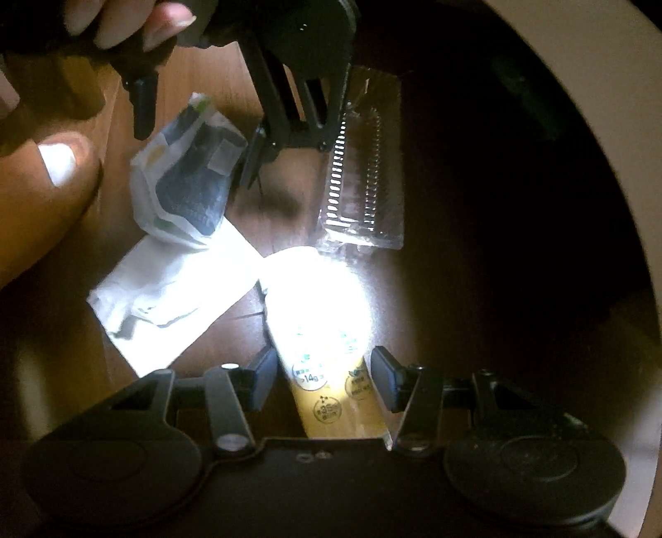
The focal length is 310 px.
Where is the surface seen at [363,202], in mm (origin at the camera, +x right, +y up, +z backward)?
(32, 67, -254)

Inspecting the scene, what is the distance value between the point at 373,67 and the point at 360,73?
6.1 cm

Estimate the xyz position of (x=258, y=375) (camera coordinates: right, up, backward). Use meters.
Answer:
(-0.024, -0.033, -0.105)

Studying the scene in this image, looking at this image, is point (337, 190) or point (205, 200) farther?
point (337, 190)

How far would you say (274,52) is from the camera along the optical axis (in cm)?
11.7

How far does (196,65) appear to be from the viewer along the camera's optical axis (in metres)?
0.259

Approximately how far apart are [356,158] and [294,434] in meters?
0.236

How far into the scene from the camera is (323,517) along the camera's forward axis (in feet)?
0.126

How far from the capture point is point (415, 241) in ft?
0.849

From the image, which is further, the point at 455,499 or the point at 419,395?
the point at 419,395

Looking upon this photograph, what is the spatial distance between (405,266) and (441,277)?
36 millimetres

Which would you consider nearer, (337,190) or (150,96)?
(150,96)

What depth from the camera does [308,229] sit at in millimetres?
243

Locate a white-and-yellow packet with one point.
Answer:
(331, 352)

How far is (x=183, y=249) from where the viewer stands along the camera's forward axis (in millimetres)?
221

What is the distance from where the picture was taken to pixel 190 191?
0.198 meters

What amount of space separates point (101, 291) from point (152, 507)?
227 millimetres

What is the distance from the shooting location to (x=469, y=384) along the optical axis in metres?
0.086

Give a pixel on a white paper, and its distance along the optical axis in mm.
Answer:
[170, 290], 213 mm
